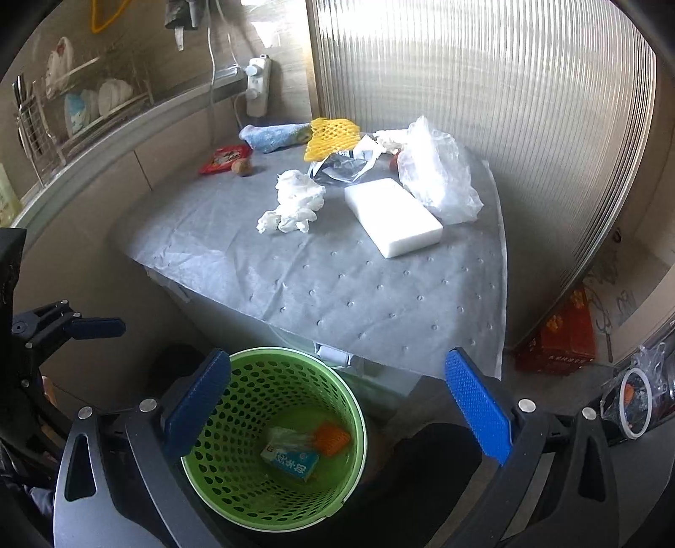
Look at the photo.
Prompt: For this photo, is point 443,84 or point 183,154 closer to the camera?
Response: Point 443,84

Prompt: whats closer to the camera point 230,100 or the basket near 253,367
Response: The basket near 253,367

Prompt: Range to point 516,189?
Response: 44.2cm

Prompt: Estimate how far from the lens point 354,147 is.
Response: 30.4cm

Prompt: Estimate the true distance between point 399,170 and the basket near 253,367.
Response: 34.2cm

